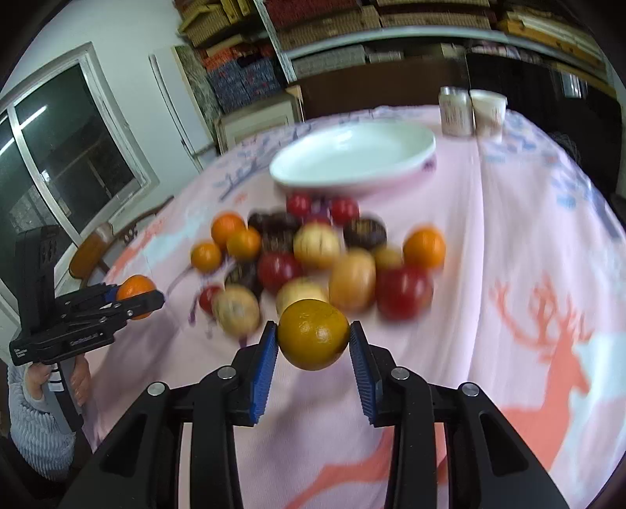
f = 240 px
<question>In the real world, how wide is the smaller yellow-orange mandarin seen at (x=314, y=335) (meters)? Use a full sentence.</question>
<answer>The smaller yellow-orange mandarin seen at (x=314, y=335) is approximately 0.035 m in width.</answer>
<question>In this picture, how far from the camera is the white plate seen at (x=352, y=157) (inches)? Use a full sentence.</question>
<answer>In this image, the depth of the white plate seen at (x=352, y=157) is roughly 14.0 in.</answer>
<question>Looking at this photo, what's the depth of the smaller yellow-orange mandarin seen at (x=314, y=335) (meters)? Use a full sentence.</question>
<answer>The depth of the smaller yellow-orange mandarin seen at (x=314, y=335) is 0.106 m.</answer>
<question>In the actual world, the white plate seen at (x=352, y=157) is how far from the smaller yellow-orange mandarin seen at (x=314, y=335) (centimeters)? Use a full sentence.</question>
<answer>As the crow flies, the white plate seen at (x=352, y=157) to the smaller yellow-orange mandarin seen at (x=314, y=335) is 33.1 cm.</answer>
